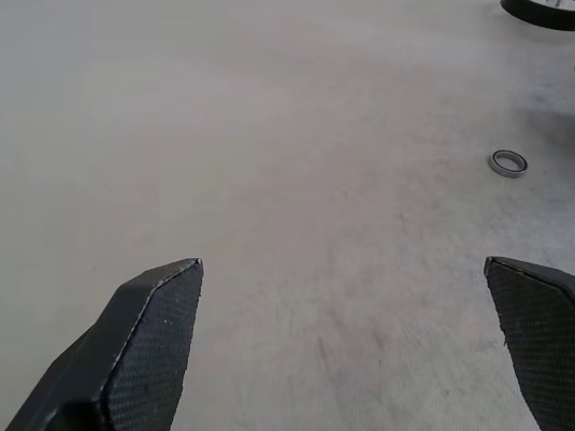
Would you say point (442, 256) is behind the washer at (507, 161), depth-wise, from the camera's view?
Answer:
No.
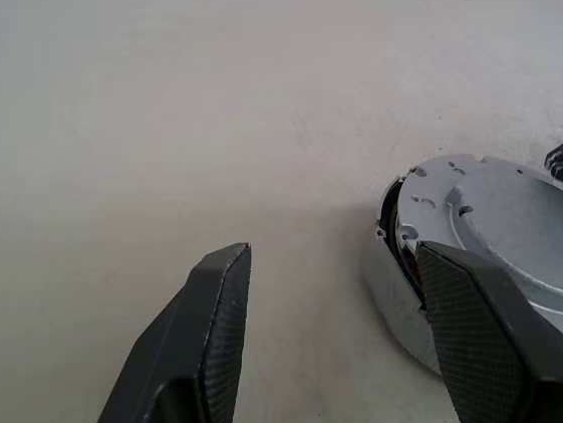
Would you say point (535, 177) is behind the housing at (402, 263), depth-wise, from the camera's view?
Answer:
Yes.
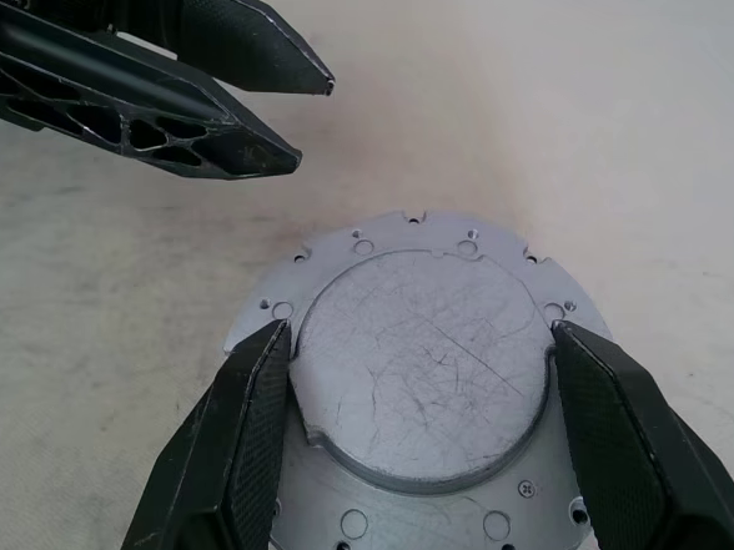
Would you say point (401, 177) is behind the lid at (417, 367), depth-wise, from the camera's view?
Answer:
Yes.
